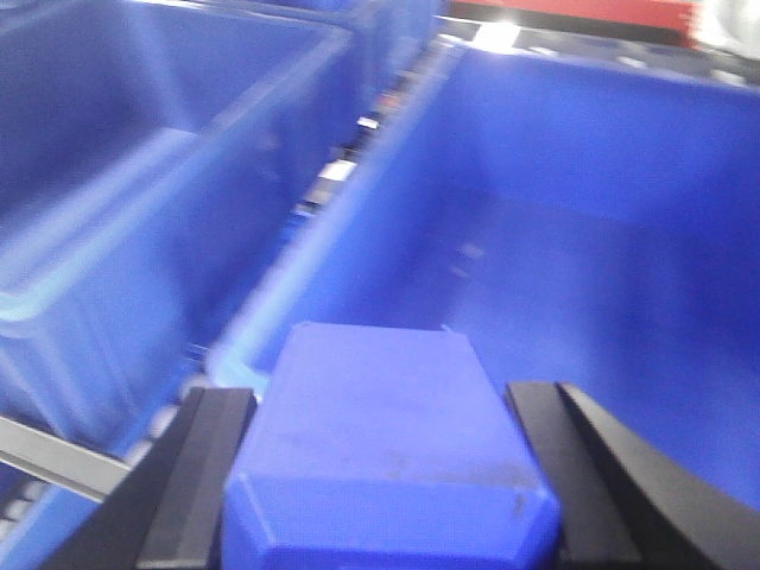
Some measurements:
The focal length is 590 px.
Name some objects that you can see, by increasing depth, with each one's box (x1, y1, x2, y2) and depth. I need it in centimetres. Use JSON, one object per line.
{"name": "blue plastic bin", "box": [208, 48, 760, 508], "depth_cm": 64.1}
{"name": "blue plastic bin", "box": [0, 0, 357, 569], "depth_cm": 77.7}
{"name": "blue plastic bin", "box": [242, 0, 448, 112], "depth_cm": 84.9}

